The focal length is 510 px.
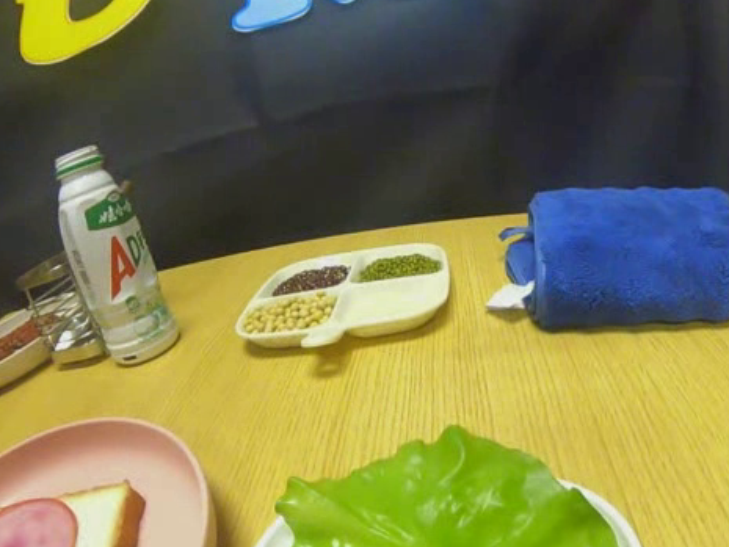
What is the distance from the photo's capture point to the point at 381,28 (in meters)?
0.670

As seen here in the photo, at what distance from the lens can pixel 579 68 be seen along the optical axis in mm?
645

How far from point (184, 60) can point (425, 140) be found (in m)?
0.415

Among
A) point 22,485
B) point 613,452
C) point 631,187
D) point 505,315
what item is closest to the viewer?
point 613,452

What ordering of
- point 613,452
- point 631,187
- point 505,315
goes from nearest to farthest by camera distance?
point 613,452
point 505,315
point 631,187

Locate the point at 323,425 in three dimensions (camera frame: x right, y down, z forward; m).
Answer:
(-0.023, 0.091, 0.262)

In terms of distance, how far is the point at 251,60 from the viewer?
704 mm

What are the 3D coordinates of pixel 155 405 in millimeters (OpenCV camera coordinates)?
(-149, 95, 330)

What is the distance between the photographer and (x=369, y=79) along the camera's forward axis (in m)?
0.689

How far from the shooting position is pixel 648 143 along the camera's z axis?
0.652m

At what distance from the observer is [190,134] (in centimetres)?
74.0

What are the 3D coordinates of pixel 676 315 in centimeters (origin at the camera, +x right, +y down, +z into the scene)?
(20.0, 2.1, 29.0)

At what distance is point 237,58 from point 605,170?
0.566m

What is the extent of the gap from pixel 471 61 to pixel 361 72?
0.150 meters

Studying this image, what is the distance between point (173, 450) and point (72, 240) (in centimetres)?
24.5

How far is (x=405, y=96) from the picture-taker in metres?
0.687

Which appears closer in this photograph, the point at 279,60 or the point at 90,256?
the point at 90,256

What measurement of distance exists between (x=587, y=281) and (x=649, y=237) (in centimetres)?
6.1

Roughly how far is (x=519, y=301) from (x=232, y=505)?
235 mm

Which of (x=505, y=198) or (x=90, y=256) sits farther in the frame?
(x=505, y=198)

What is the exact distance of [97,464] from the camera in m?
0.252

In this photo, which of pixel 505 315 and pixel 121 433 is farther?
pixel 505 315

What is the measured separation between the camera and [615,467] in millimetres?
185
